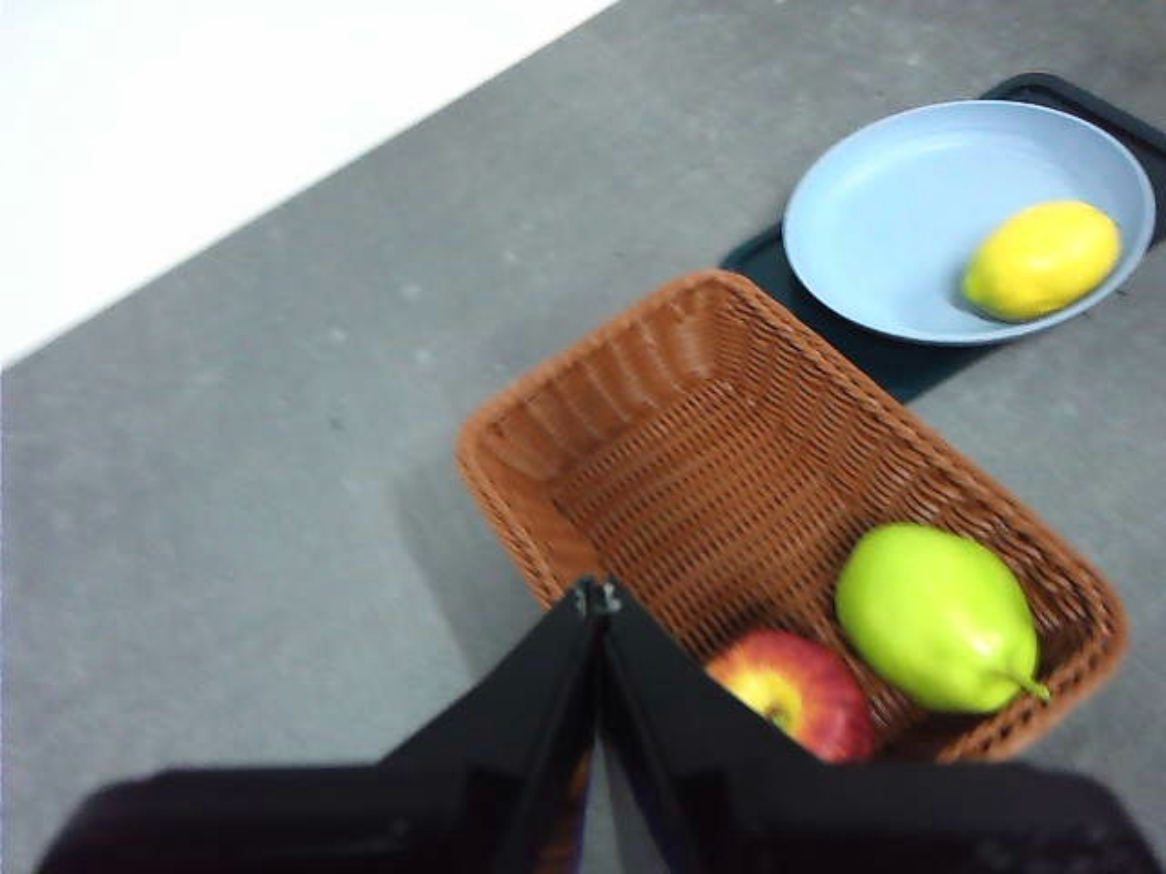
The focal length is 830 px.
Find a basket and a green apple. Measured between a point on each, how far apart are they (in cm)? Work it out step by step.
Basket: pixel (549, 474), depth: about 49.3 cm
Green apple: pixel (937, 616), depth: about 32.0 cm
Difference across the image: about 16.6 cm
Depth difference = 49.3 - 32.0 = 17.3 cm
Straight-line distance = sqrt(difference across the image^2 + depth difference^2) = sqrt(16.6^2 + 17.3^2) = 24.0 cm
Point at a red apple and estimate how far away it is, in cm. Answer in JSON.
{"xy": [795, 694], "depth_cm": 32.4}
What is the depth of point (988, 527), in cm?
36.6
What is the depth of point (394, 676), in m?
0.466
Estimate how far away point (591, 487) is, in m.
0.484
